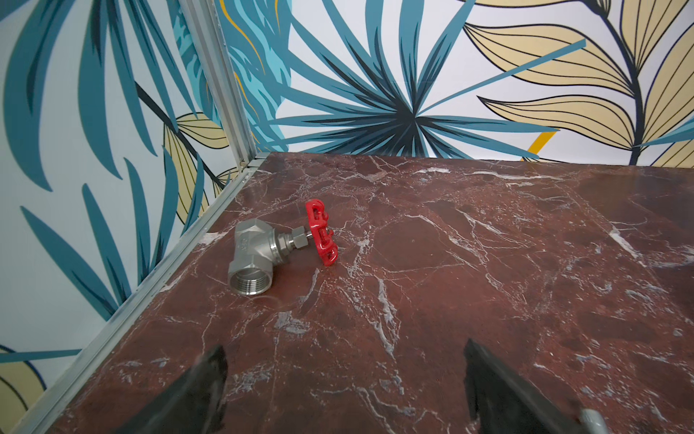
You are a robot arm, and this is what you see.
Q1. which one is more distant the spot at pixel (307, 298) or the spot at pixel (383, 132)
A1. The spot at pixel (383, 132)

Q2. which one is more distant the spot at pixel (507, 202) or the red handle at pixel (322, 237)
A2. The spot at pixel (507, 202)

Q3. which one is more distant the spot at pixel (145, 303) or the spot at pixel (169, 251)
A3. The spot at pixel (169, 251)

Q4. which one is more distant the spot at pixel (275, 324) or the spot at pixel (599, 43)
A4. The spot at pixel (599, 43)

